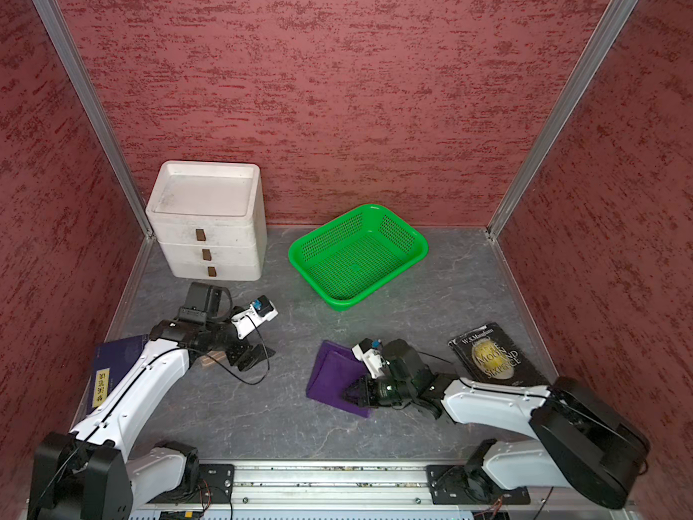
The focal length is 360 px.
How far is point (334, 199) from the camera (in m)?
1.183
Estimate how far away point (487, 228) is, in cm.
126.6
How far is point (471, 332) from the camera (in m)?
0.966
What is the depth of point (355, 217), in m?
1.160
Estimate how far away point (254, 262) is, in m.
1.040
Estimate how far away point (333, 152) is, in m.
1.040
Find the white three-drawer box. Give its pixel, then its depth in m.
(209, 219), 0.903 m
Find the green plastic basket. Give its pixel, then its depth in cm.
(342, 259), 114.1 cm
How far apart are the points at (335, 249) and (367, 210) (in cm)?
16.0
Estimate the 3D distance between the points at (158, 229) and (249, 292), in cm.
30.6
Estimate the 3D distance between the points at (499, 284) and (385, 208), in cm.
41.2
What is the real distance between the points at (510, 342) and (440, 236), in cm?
40.8
